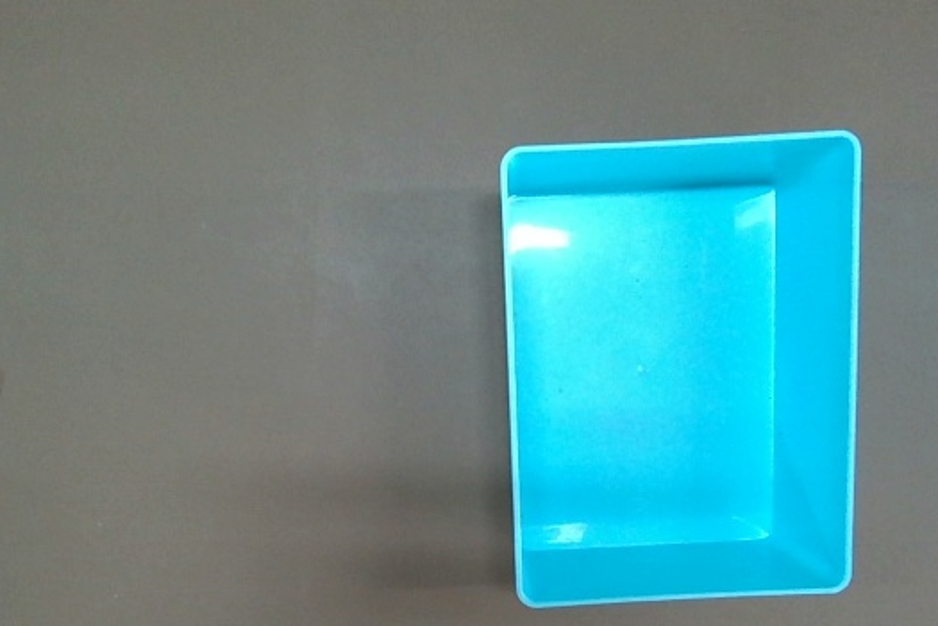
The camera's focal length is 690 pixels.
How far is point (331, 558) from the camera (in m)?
0.597
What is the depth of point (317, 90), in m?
0.552
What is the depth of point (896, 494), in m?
0.585
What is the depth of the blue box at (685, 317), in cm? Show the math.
Real span ≈ 32.2 cm
Edges: (679, 142), (696, 598)
Span in pixels = √((696 − 679)² + (598 − 142)²) = 456 px
Distance from the camera = focal length × real span / span in pixels = 690 × 32.2 / 456 = 48.7 cm
